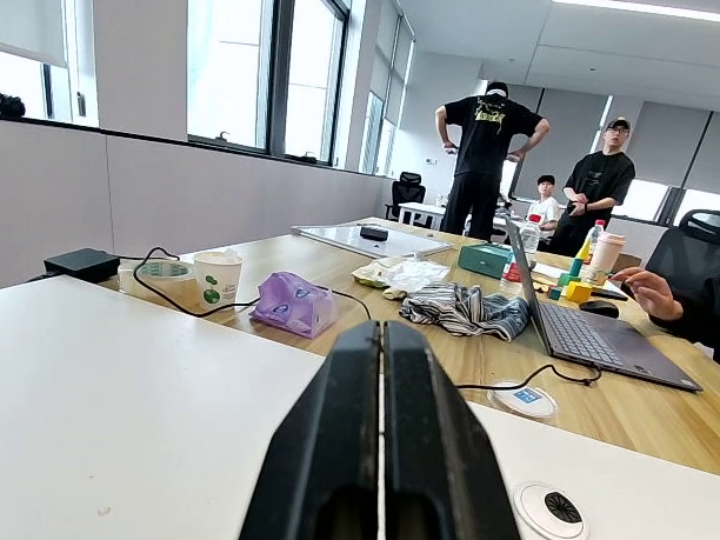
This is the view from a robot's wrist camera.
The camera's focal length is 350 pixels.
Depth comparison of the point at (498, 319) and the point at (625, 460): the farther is the point at (498, 319).
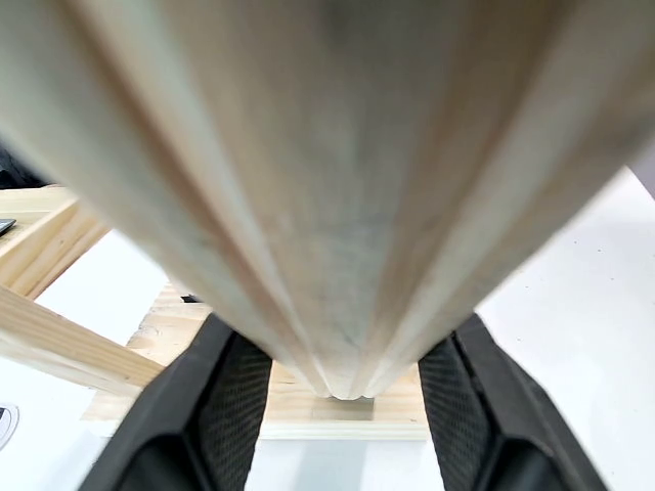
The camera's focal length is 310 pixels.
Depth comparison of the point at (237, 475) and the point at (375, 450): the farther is the point at (375, 450).
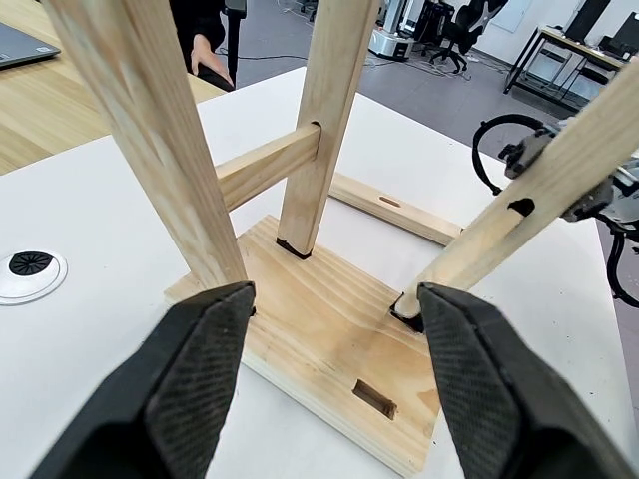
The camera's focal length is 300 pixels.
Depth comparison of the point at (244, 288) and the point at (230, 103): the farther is the point at (230, 103).
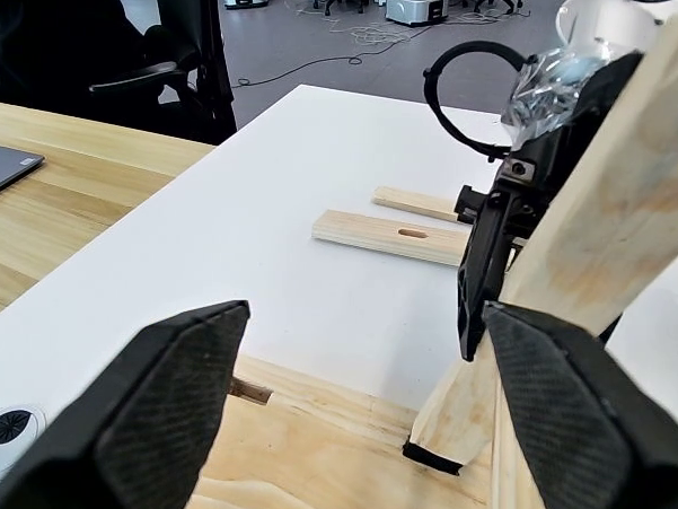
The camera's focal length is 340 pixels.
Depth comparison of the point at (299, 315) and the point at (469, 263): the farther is the point at (299, 315).
